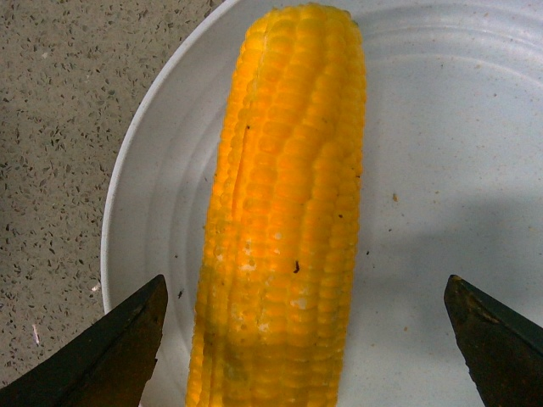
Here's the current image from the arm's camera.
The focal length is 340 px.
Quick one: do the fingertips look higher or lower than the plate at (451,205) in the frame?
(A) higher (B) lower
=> B
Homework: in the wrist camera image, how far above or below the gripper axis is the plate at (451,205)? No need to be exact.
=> up: 8 millimetres
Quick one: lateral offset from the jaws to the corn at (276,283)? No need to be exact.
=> left: 7 millimetres
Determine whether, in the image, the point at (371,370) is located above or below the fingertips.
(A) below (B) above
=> A
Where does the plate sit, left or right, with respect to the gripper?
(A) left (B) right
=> B
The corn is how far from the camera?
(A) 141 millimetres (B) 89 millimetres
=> B
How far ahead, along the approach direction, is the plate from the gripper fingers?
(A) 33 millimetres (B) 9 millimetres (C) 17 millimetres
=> A
